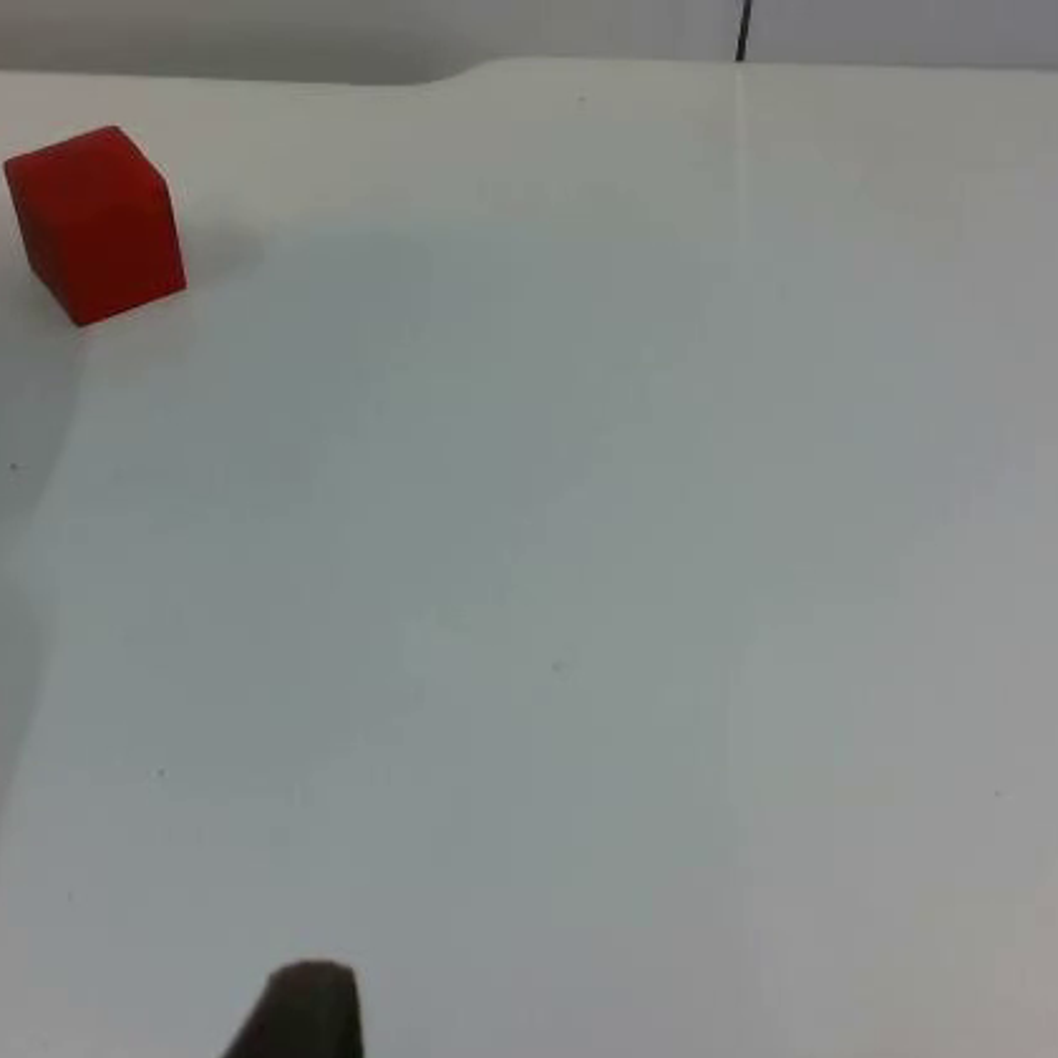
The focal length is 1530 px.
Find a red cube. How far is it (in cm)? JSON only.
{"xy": [94, 225], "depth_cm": 58.0}
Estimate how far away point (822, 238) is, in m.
0.640
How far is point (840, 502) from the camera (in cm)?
53.9
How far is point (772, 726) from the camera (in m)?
0.476
